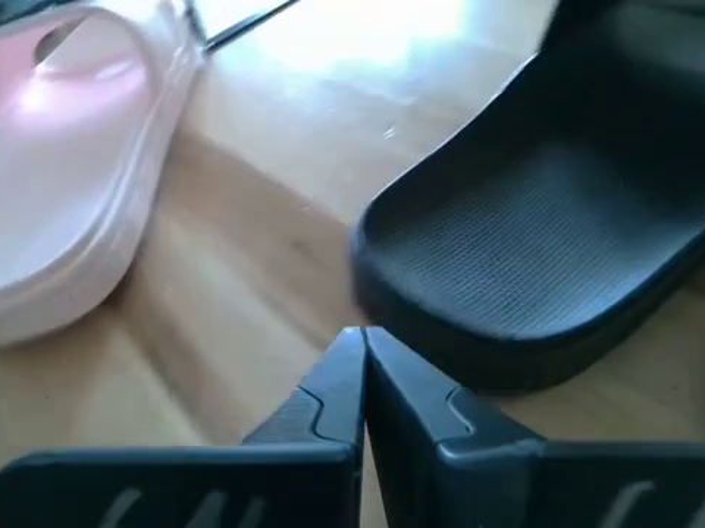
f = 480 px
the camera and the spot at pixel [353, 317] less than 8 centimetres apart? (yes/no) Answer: no
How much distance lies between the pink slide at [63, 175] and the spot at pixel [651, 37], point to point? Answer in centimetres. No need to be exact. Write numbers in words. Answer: twenty-five centimetres
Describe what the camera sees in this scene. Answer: A pale pink slide-style shoe and a black one rest on a light wooden surface, both only partly in view. The dark jaws of a gripper reach in from the bottom of the photo. Bright light reflects off the wood near the top.
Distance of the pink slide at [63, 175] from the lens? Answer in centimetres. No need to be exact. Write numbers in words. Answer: twenty centimetres
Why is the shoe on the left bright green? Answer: The shoe on the left isn't green; it's pale pink.
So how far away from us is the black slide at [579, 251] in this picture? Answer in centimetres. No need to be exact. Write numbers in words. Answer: thirteen centimetres
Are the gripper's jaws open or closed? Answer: Closed, with the tips together
